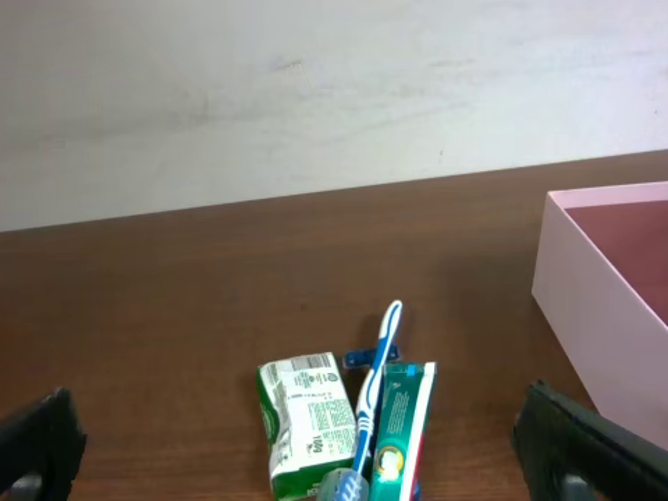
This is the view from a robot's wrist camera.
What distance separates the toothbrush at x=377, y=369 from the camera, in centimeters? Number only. 30
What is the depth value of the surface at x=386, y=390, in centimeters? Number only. 28
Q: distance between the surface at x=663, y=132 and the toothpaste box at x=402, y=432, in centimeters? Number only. 58
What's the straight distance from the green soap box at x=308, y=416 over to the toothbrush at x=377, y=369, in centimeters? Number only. 6
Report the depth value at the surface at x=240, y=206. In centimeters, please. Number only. 61
